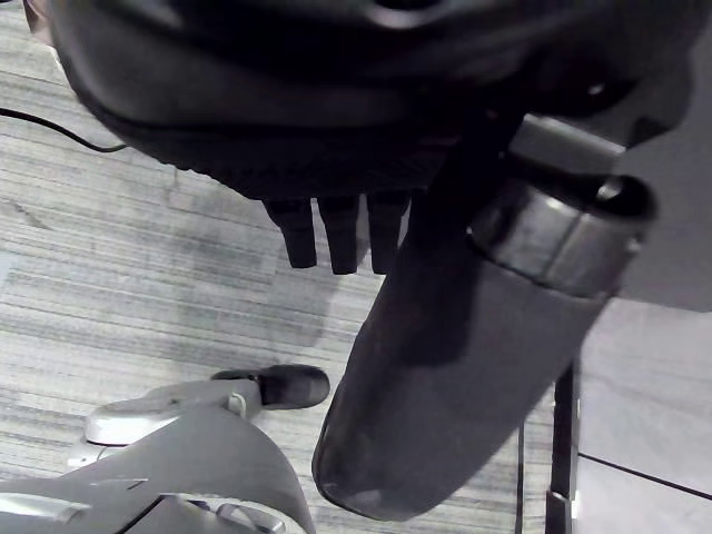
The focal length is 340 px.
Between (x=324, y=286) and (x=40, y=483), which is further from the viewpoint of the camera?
(x=324, y=286)

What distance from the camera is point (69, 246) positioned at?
2.001 ft

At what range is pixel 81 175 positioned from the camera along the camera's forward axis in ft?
2.08

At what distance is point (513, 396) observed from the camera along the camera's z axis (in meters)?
0.08

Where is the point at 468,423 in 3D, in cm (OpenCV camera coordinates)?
(2.5, 3.6, 8.7)

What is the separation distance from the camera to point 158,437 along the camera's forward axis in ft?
0.59

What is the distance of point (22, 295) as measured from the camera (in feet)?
1.92

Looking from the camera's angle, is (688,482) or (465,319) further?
(688,482)

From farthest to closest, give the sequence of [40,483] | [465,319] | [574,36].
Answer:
[40,483] > [465,319] > [574,36]

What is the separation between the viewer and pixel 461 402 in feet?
0.27

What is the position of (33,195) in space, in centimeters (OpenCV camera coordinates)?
(-62.6, -16.3, 61.5)

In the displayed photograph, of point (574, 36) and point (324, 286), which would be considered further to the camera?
point (324, 286)

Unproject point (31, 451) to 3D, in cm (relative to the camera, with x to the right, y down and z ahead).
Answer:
(-56.5, 27.9, 54.7)

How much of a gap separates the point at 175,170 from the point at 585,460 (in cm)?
91.8

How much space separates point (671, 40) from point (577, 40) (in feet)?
0.04

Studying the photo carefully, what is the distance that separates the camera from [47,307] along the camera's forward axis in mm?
587

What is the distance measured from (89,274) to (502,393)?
2.482ft

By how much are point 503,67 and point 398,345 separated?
6.1 centimetres

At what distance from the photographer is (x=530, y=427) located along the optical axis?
2.124 feet

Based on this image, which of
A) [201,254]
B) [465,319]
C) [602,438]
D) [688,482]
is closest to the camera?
[465,319]

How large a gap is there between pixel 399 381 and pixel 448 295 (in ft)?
0.10

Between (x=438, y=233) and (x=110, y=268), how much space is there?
73.2 cm

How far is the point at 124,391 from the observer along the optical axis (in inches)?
22.98
